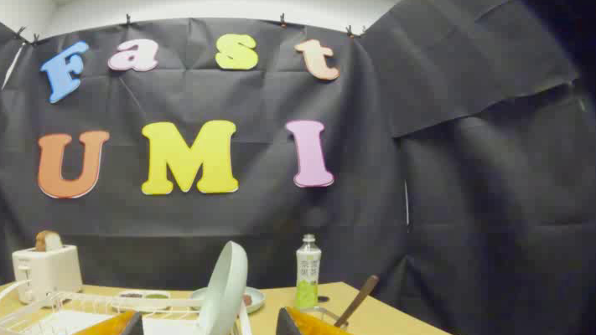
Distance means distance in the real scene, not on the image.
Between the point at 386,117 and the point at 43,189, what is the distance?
1487mm

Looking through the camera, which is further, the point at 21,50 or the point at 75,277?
the point at 21,50

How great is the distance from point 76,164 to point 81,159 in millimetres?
29

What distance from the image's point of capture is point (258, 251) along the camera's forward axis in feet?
2.909

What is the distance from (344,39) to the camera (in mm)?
1327

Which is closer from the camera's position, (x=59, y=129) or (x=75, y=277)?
(x=75, y=277)

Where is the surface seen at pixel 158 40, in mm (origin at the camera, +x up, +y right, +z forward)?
(698, -560, 982)

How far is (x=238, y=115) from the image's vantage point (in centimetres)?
101.8

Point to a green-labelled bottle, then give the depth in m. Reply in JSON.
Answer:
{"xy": [308, 271], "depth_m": 0.605}

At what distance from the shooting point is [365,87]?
123.0 cm

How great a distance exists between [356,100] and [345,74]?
6.31 inches

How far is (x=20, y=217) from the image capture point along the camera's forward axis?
0.571m

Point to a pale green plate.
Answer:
(223, 296)

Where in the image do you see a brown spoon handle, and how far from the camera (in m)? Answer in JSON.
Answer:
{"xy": [359, 299], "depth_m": 0.328}

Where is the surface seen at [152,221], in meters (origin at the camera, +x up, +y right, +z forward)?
(-0.204, -0.482, 0.796)

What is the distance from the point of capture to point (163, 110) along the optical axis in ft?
3.001

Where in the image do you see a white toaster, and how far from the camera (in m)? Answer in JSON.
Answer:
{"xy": [48, 271], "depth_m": 0.366}

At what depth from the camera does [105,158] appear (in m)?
0.785

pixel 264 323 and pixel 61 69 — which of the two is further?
pixel 61 69

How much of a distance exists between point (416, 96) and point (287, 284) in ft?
3.315

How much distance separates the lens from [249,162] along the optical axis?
3.202ft
